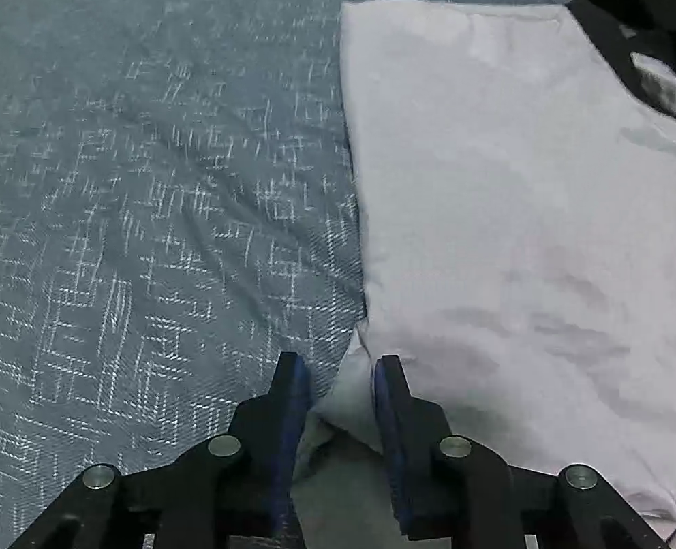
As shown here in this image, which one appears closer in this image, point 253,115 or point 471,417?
point 471,417

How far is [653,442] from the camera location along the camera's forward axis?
0.116 meters

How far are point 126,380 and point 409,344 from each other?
99 mm

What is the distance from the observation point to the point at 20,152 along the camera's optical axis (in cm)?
17.5

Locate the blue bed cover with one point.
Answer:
[63,197]

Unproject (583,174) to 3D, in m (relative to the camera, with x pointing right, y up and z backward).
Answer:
(0.117, 0.046, -0.171)

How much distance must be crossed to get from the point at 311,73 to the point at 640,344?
206 mm

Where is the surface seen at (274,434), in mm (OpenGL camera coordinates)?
(-14, -35, -87)

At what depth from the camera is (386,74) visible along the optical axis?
19.3 cm

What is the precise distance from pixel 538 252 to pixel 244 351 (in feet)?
0.377

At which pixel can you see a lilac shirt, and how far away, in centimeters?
[540,233], 15.3 centimeters

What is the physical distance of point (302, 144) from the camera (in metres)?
0.182

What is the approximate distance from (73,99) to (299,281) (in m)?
0.181

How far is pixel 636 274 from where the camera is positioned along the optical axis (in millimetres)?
147

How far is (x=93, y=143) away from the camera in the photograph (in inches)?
7.06

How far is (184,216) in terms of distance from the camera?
0.533 feet

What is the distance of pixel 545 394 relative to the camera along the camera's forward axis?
12.7 centimetres

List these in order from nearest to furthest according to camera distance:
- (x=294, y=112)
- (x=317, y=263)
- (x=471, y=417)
(x=471, y=417)
(x=317, y=263)
(x=294, y=112)

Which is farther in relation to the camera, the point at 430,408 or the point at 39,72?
the point at 39,72
